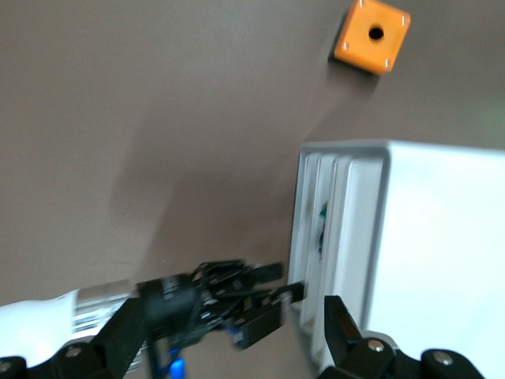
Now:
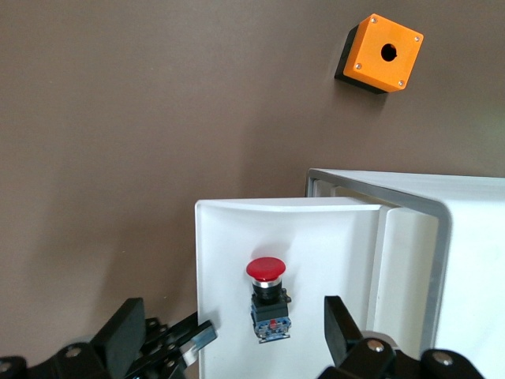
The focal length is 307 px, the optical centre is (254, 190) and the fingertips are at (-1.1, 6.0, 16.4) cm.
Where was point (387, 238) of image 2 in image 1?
[350, 189]
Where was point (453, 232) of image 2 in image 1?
[393, 171]
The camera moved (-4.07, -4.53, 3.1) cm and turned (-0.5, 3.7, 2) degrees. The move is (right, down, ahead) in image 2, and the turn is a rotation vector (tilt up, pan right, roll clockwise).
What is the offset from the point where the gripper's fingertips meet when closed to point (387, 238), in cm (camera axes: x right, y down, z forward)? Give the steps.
In image 1: (350, 189)
Lens distortion: small
With the camera's turn undone = (350, 189) rotated by (0.5, -3.7, -2) degrees = (329, 183)
Disparity in x = 329 - 387 = -58 px
Pixels from centre = 329 - 254 = 75 px
Depth = (focal length * move right - pixels from centre * move ahead) / disparity = (307 * (-4.07) - 75 * 3.1) / (-58) = (-1249.49 - 232.5) / (-58) = -1481.99 / (-58) = 25.6 cm
Right of the camera = (x - centre x) * depth / focal length = (387 - 254) * 25.6 / 307 = 11.1 cm
Down from the camera = (y - centre y) * depth / focal length = (238 - 190) * 25.6 / 307 = 4.0 cm
From the fingertips = (right, down, depth) - fingertips = (11.1, 4.0, 25.6) - (-1.1, 6.0, 16.4) = (12.2, -2.0, 9.2) cm
Between the fingers? no
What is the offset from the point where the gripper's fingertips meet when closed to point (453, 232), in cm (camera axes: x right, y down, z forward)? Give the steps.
In image 1: (393, 171)
Lens distortion: small
With the camera's turn undone = (393, 171) rotated by (0.5, -3.7, -2) degrees = (369, 164)
Disparity in x = 369 - 453 = -84 px
Pixels from centre = 369 - 254 = 115 px
Depth = (focal length * move right - pixels from centre * move ahead) / disparity = (307 * (-4.07) - 115 * 3.1) / (-84) = (-1249.49 - 356.5) / (-84) = -1605.99 / (-84) = 19.1 cm
Right of the camera: about 12.5 cm
Down from the camera: about 2.7 cm
From the fingertips = (right, down, depth) - fingertips = (12.5, 2.7, 19.1) - (-1.1, 6.0, 16.4) = (13.6, -3.3, 2.7) cm
Between the fingers? no
